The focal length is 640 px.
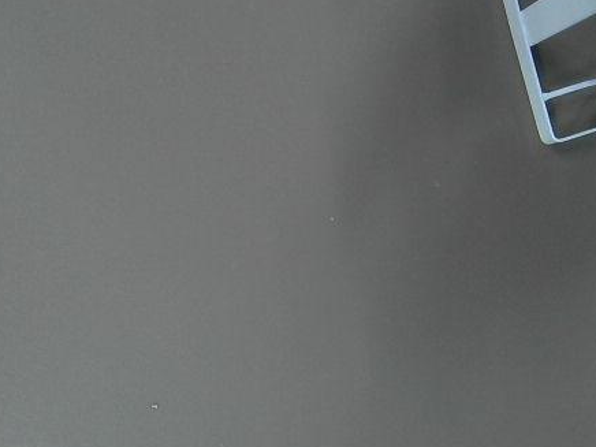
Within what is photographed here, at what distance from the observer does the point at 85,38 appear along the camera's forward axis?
14.14 inches

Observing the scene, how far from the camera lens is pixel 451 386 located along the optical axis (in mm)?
384

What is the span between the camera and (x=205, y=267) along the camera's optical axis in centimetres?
36.8

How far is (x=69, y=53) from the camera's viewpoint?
35.8cm

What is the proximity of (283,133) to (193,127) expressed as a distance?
0.171 feet

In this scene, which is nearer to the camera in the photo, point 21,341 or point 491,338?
point 21,341

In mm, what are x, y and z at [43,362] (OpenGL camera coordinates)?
(-148, -81, -360)

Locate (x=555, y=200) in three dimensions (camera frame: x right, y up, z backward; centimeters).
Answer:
(15.3, 1.4, -38.7)

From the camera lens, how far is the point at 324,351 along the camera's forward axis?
37.6 cm

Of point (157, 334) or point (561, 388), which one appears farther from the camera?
point (561, 388)

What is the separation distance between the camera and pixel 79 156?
0.360 meters

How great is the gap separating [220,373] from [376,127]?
17.1 centimetres

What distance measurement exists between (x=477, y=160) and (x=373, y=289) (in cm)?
9.7

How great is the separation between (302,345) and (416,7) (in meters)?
0.207

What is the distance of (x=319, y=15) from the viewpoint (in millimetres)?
371

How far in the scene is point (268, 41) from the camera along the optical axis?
36.9 cm

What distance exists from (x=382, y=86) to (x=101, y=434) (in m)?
0.261

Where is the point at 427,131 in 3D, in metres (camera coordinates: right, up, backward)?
(0.075, 0.053, -0.379)

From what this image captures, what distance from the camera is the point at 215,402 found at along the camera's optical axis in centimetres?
37.0

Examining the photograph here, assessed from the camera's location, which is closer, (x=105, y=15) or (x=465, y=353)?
(x=105, y=15)

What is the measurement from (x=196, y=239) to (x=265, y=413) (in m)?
0.111
